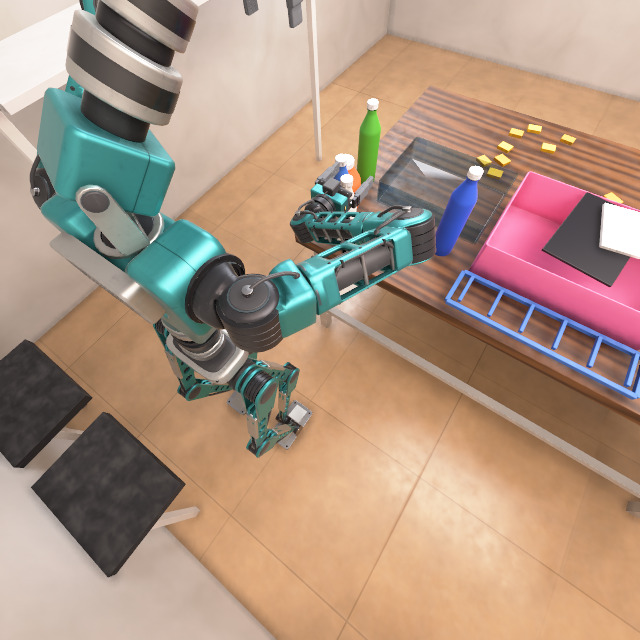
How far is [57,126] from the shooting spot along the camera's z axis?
12.92 inches

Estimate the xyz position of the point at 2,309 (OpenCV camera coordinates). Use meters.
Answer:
(-1.597, -0.053, 1.589)

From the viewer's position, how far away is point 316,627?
120.7 cm

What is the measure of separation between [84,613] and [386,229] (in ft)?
3.652

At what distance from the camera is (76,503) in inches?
39.11

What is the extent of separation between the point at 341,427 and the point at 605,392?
39.63 inches

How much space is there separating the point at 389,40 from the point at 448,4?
1.868ft

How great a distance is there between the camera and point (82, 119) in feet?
1.102

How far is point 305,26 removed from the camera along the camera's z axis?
227.8cm

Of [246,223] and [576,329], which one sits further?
[246,223]

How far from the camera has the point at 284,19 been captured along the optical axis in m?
2.103

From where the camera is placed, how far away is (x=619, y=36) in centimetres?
232.5

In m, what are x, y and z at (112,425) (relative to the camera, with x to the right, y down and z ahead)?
(-0.720, 0.366, 1.095)

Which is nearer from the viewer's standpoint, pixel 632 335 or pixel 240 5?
pixel 632 335

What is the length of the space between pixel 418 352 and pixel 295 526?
1002 mm

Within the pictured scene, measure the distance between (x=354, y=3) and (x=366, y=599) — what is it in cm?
391.2

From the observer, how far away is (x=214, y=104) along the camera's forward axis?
1991 mm

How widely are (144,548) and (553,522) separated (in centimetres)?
161.9

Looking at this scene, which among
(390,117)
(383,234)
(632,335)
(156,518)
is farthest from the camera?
(390,117)

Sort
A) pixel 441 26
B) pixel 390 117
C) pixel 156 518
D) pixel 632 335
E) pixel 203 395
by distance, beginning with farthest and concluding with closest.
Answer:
pixel 441 26 → pixel 390 117 → pixel 203 395 → pixel 156 518 → pixel 632 335

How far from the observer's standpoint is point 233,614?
1.153m

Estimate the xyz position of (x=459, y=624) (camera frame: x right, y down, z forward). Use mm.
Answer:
(526, 1149, 1192)

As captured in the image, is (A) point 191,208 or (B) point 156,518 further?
(A) point 191,208
